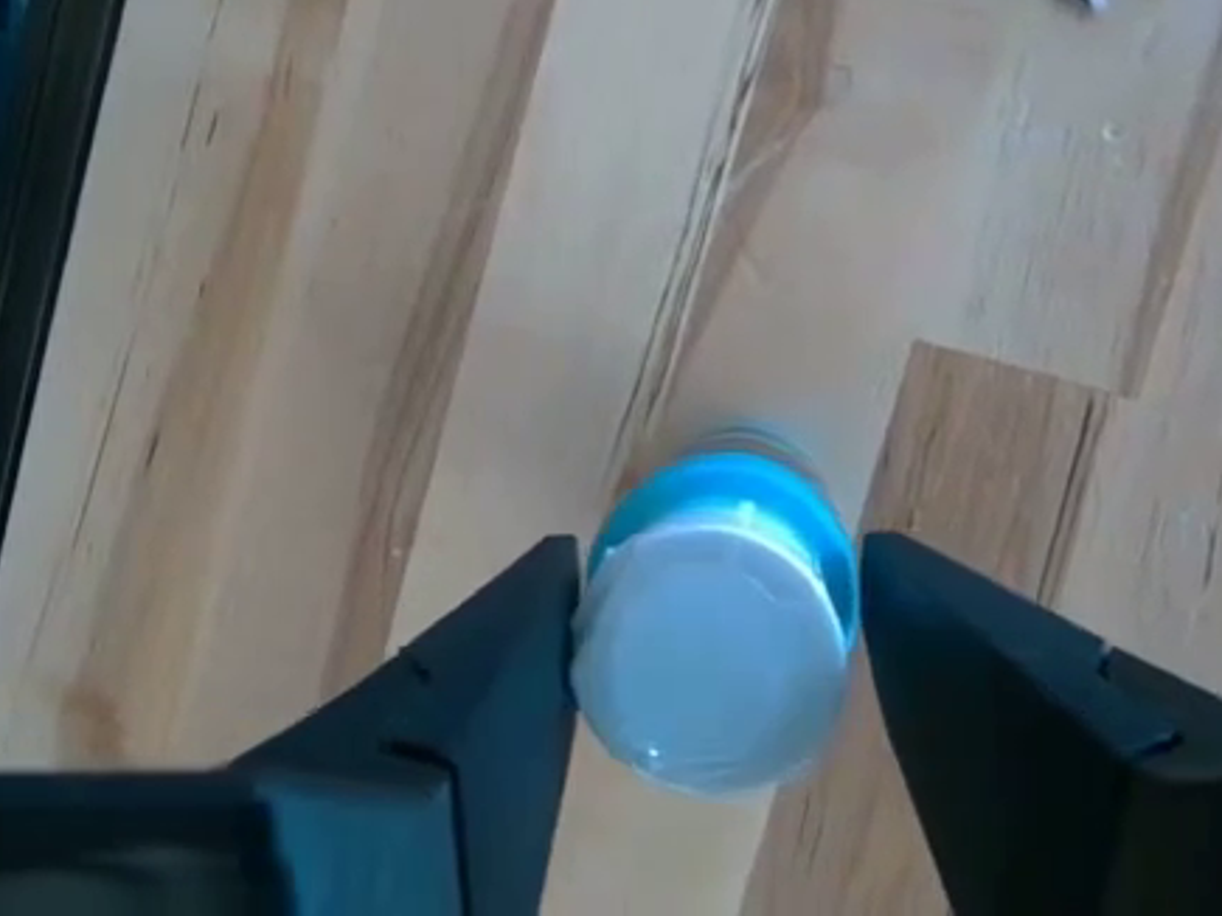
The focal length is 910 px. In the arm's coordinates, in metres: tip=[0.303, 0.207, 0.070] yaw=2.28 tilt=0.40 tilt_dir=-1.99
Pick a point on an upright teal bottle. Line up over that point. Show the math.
Upright teal bottle: at (714, 611)
Where the gripper would land: (738, 563)
Error right in the picture ≈ -0.001 m
Error up in the picture ≈ -0.001 m
Picture right, in the arm's axes = (cos(yaw), sin(yaw)) = (cos(2.28), sin(2.28)) = (-0.651, 0.759)
Picture up, in the arm's axes = (-sin(yaw), cos(yaw)) = (-0.759, -0.651)
Move = error right × picture right + error up × picture up = -0.001 × (-0.651, 0.759) + (-0.001) × (-0.759, -0.651) = (0.001, 0.000) m
Target = tip + move = (0.303, 0.207) + (0.001, 0.000) = (0.304, 0.207) m
Distance to move = √(0.001² + 0.000²) = 0.001 m
Lined up before moving (within 0.02 m)? 0.001 < 0.02, so yes
